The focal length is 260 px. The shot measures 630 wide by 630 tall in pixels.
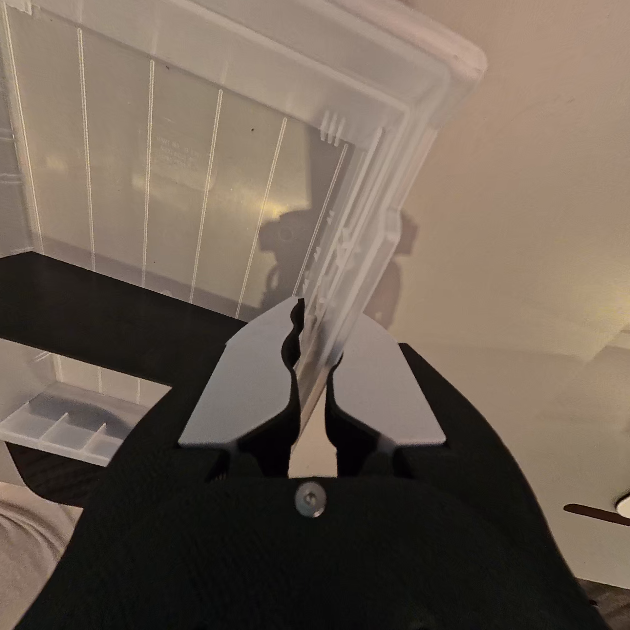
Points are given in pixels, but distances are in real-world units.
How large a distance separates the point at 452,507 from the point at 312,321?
3.56 inches

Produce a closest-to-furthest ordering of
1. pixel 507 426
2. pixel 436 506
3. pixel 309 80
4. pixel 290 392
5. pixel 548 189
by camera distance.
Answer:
pixel 436 506, pixel 290 392, pixel 309 80, pixel 548 189, pixel 507 426

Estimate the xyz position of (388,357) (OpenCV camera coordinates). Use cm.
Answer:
(2.5, 1.5, 9.0)

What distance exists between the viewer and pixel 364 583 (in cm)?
4.1

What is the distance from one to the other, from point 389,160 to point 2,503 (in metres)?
0.611

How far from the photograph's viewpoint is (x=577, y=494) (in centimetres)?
32.6

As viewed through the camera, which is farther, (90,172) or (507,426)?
(507,426)

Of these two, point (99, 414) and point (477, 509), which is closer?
point (477, 509)

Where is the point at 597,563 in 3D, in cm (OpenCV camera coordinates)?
(43.0, 37.8, 40.2)

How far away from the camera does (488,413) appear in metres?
0.230

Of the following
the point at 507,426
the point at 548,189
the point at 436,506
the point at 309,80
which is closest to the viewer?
the point at 436,506

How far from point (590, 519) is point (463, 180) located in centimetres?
49.1

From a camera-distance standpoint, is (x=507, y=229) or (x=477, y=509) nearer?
(x=477, y=509)

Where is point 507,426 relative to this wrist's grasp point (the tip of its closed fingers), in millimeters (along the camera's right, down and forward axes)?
(174, 107, 91)

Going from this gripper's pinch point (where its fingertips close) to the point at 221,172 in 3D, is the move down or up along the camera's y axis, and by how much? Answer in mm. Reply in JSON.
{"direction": "up", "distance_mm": 76}

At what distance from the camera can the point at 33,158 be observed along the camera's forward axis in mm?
156

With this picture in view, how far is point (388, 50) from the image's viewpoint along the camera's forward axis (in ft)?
0.203

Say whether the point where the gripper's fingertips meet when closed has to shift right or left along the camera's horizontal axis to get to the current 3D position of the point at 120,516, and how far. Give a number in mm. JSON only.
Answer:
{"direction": "left", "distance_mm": 36}

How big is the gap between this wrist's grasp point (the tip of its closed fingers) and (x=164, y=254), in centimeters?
11.2

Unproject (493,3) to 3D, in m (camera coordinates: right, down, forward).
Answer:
(0.077, -0.135, 0.115)

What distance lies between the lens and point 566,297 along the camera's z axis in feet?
0.577

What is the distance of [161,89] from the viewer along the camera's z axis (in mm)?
137

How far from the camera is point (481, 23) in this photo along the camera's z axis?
0.118m

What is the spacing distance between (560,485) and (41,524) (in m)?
0.700

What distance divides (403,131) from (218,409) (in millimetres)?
98

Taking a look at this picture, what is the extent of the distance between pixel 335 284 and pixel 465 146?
0.109 meters

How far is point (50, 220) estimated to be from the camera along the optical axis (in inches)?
6.84
